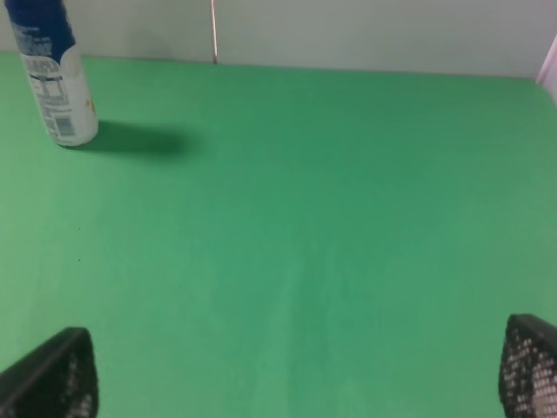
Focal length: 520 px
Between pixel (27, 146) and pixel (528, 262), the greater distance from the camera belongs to pixel (27, 146).
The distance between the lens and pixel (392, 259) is 452 mm.
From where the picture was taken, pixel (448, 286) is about 434 mm away.
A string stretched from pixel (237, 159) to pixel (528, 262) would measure 288 mm.
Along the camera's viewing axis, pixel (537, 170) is 549 mm out.
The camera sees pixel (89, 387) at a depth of 111 mm.
